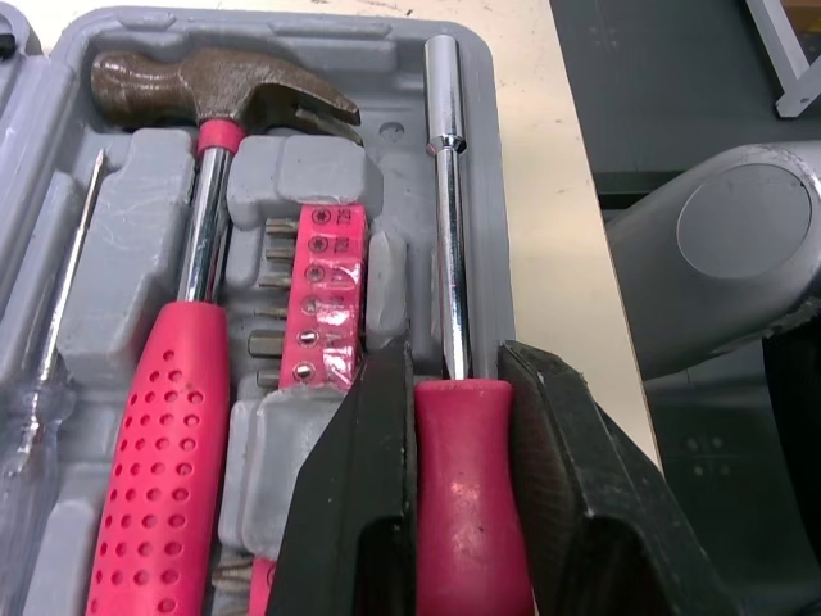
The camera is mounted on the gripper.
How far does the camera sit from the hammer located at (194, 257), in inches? 5 in
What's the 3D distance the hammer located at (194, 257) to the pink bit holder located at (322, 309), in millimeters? 34 mm
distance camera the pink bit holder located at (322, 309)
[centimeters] 11 cm
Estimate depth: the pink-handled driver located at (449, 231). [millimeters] 111 mm
